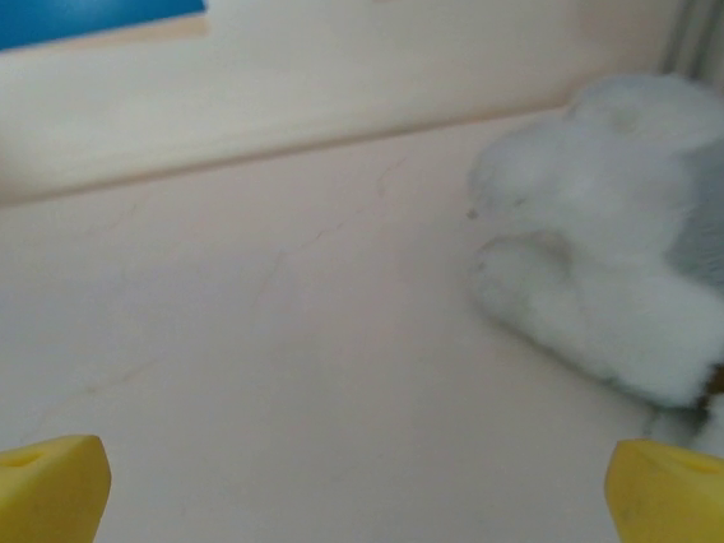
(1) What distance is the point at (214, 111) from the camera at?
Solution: approx. 43.7 centimeters
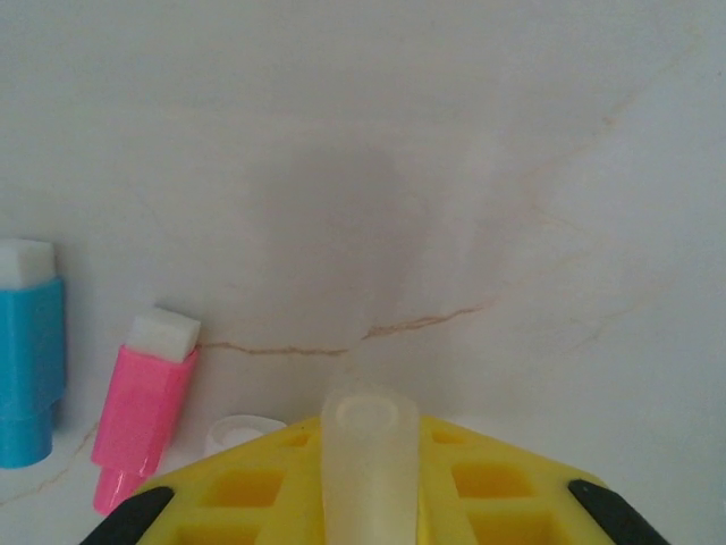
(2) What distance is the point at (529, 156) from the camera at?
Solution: approx. 9.3 centimeters
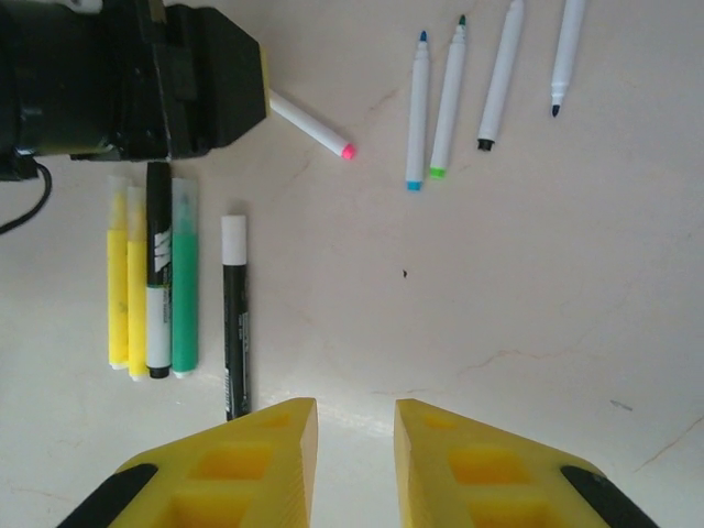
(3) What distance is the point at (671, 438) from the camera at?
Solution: approx. 24.5 centimeters
